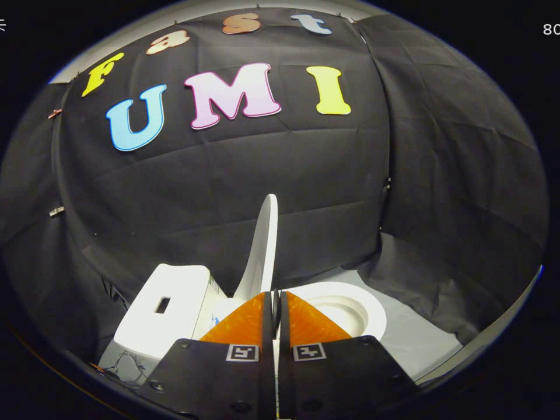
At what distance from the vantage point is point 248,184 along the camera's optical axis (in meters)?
0.817

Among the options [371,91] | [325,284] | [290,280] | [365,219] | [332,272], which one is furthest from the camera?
[332,272]

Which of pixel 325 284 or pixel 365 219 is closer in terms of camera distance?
pixel 325 284

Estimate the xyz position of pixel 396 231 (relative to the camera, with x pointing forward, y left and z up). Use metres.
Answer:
(0.986, -0.715, -0.146)

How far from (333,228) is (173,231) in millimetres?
852

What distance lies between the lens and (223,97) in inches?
24.85

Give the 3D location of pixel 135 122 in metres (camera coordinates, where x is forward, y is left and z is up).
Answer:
(0.570, 0.666, 0.470)

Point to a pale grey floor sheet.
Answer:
(410,338)

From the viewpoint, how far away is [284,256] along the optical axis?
1.024m

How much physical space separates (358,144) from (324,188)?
0.316 meters

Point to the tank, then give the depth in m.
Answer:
(163, 306), 0.358 m

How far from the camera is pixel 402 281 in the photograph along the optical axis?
3.164 ft

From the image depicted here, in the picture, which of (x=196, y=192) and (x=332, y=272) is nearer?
(x=196, y=192)

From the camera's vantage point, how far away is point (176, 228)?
0.837 m

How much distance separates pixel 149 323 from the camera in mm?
276

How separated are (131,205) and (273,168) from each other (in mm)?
746

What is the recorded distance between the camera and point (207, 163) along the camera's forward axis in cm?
74.2

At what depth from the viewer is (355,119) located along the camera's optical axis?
2.500 ft

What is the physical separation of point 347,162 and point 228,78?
2.380 feet
